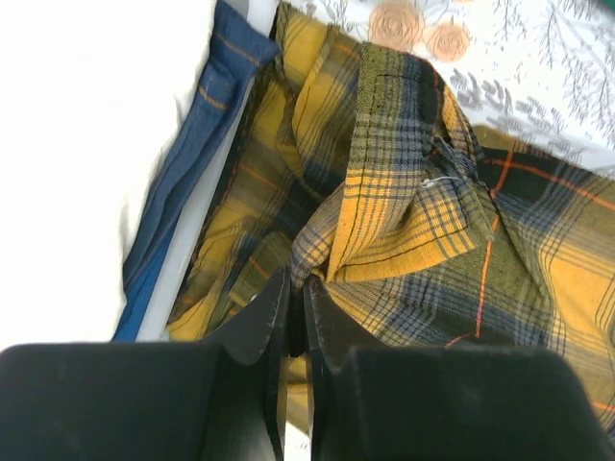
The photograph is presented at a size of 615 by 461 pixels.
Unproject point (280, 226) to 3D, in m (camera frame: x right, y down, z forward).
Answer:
(-0.015, -0.006, 0.288)

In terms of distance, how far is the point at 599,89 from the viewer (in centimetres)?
25.9

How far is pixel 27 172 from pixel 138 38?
90mm

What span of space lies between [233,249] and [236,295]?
36mm

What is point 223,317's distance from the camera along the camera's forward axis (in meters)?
0.290

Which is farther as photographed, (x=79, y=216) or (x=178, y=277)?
(x=178, y=277)

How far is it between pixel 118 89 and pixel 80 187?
0.053 m

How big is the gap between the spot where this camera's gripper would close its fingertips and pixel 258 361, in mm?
85

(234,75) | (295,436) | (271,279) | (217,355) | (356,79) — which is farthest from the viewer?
(295,436)

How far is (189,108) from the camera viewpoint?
0.193m

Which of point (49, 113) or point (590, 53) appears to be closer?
point (49, 113)

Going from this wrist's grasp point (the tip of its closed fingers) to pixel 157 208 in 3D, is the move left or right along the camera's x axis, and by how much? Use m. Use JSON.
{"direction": "left", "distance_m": 0.071}

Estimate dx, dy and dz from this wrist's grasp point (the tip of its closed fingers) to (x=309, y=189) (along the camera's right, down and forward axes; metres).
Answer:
(0.008, -0.049, 0.117)

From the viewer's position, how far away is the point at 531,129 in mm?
268

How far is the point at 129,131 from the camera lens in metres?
0.190

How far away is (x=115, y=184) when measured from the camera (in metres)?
0.191

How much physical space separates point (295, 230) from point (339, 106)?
0.094m

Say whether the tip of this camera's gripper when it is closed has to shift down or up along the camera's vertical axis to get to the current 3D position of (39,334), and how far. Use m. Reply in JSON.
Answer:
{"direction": "down", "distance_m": 0.038}

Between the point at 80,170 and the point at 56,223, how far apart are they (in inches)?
1.21

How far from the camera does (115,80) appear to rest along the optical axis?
188 millimetres

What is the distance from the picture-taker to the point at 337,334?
3.31 inches

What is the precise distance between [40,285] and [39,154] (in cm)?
7.0

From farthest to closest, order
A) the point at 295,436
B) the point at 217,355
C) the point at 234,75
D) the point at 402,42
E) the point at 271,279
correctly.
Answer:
the point at 295,436 → the point at 402,42 → the point at 234,75 → the point at 271,279 → the point at 217,355

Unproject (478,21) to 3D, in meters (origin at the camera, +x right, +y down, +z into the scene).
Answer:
(0.127, -0.152, 0.266)

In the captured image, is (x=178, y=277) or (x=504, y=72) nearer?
(x=178, y=277)

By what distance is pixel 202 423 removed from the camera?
0.122ft

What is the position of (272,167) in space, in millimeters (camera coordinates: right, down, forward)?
(-20, -49, 281)
